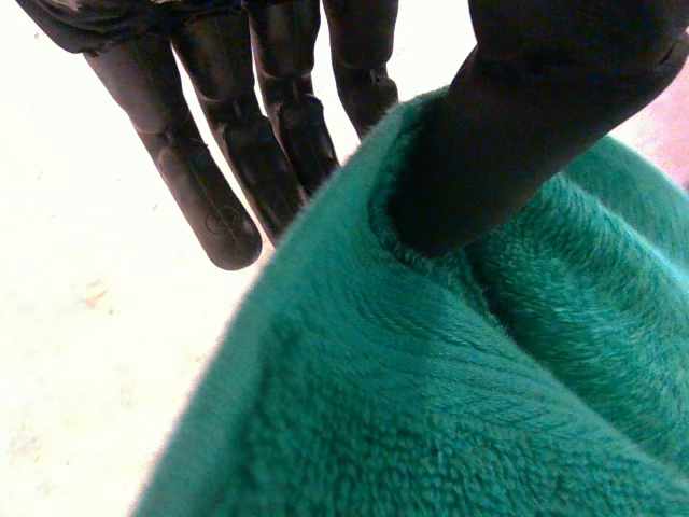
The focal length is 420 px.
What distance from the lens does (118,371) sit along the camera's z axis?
57.6 cm

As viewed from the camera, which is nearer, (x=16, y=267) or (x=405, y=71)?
(x=16, y=267)

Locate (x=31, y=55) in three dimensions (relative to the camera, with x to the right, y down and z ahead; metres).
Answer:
(-0.435, -0.287, 0.581)

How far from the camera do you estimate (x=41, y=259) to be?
0.562m

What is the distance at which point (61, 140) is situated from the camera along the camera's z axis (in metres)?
0.584

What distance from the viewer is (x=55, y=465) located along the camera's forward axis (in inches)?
21.31

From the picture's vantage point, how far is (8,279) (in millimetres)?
548

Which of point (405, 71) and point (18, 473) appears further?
point (405, 71)

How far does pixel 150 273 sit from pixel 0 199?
0.208 m

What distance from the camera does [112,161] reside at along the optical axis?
603 millimetres

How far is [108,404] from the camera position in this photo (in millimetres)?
568

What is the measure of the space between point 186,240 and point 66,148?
8.06 inches

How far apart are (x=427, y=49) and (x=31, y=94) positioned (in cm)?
64.9

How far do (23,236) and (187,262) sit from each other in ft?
0.690

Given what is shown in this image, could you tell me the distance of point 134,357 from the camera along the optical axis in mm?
584

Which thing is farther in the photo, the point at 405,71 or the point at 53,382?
the point at 405,71

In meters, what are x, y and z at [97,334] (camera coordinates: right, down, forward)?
(-0.339, 0.099, 0.573)

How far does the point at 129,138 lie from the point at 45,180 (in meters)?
0.124

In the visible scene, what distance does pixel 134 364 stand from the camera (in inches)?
22.96

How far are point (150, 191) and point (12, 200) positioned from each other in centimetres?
17.0

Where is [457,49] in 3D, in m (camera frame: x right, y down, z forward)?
(0.215, -0.412, 0.811)
